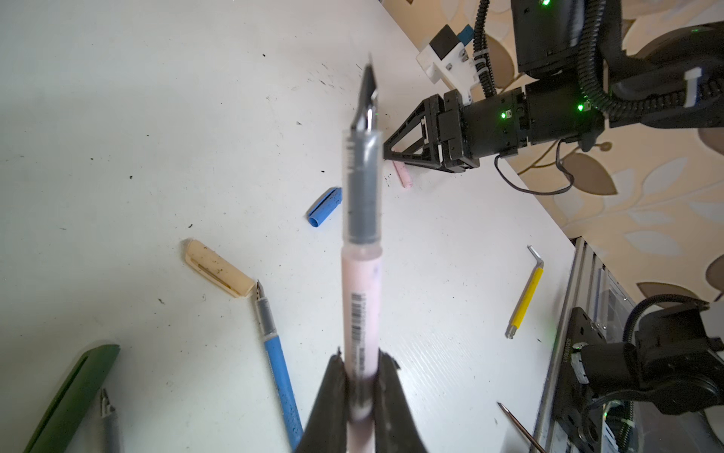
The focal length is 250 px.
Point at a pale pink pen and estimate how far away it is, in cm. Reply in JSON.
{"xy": [363, 140], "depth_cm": 6.0}
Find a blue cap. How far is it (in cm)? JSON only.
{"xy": [330, 200], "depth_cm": 27.3}
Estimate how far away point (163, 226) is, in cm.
20.1
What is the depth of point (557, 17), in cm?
19.4
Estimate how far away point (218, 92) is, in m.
0.28
